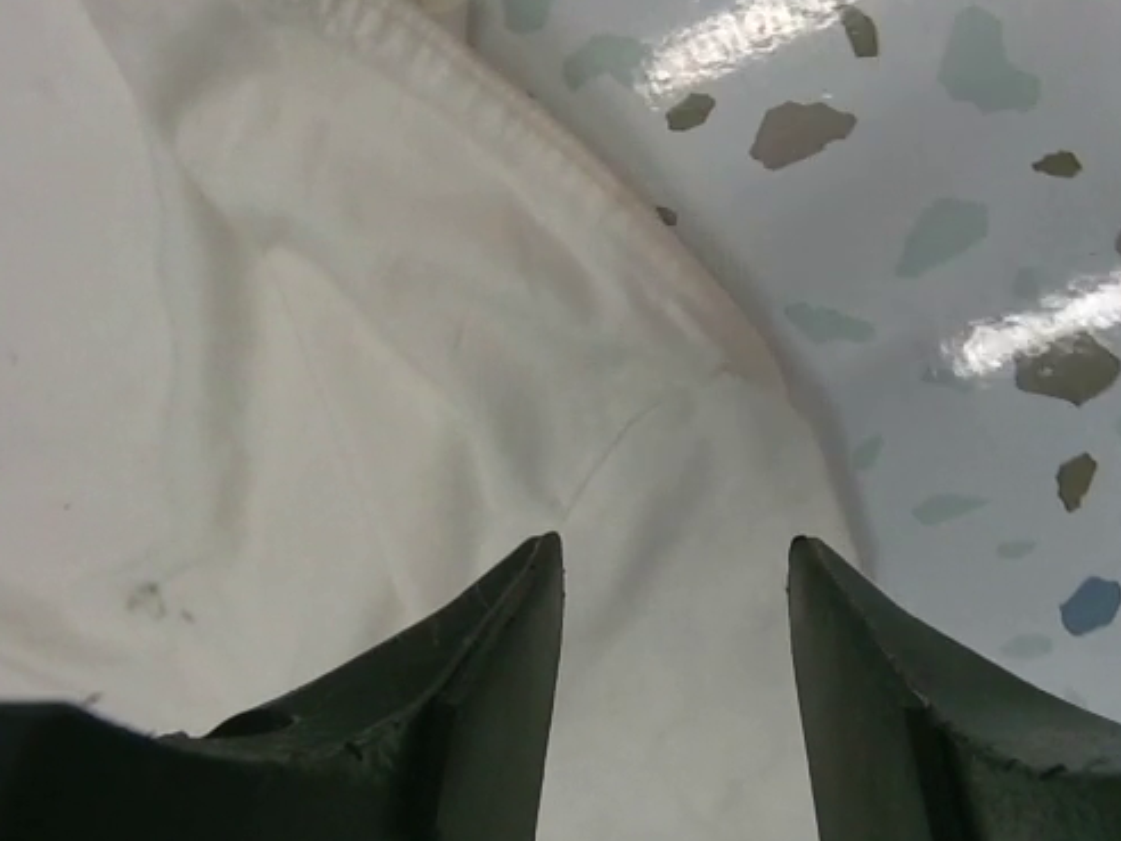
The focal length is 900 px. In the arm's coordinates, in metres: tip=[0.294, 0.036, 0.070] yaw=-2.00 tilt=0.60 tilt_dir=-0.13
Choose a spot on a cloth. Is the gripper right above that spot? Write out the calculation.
Cloth: pixel (306, 327)
Spot straight below the gripper: (729, 447)
Gap right in the picture ≈ -0.102 m
Gap up in the picture ≈ 0.026 m
Picture right, in the arm's axes = (cos(yaw), sin(yaw)) = (cos(-2.00), sin(-2.00)) = (-0.416, -0.909)
Picture up, in the arm's axes = (-sin(yaw), cos(yaw)) = (0.909, -0.416)
Move = gap right * picture right + gap up * picture up = -0.102 * (-0.416, -0.909) + 0.026 * (0.909, -0.416) = (0.066, 0.082) m
New position = tip + move = (0.294, 0.036) + (0.066, 0.082) = (0.360, 0.118) m
Distance to move = sqrt(0.066^2 + 0.082^2) = 0.105 m
Lined up (within 0.02 m)? 0.105 >= 0.02, so no
